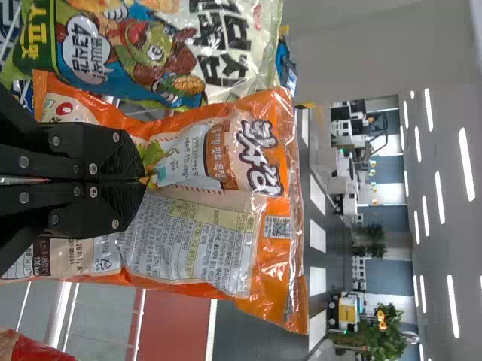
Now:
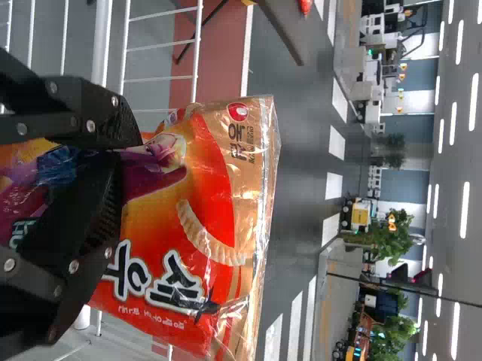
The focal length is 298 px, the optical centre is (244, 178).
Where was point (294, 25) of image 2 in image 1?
hidden
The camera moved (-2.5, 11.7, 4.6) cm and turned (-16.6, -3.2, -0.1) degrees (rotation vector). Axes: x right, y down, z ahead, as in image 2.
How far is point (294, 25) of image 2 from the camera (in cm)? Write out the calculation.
In image 1: hidden, so can't triangulate
Depth ≈ 125.2 cm
